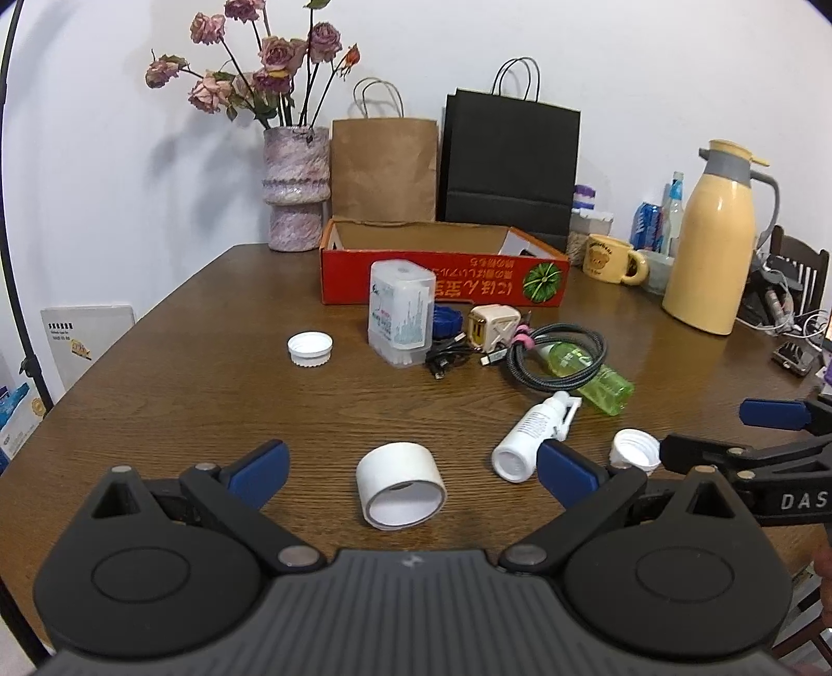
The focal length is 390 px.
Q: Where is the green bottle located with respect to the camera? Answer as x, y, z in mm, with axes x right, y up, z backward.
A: (160, -36, -290)
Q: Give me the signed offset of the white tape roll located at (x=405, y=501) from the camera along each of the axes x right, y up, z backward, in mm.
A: (-4, -83, -198)
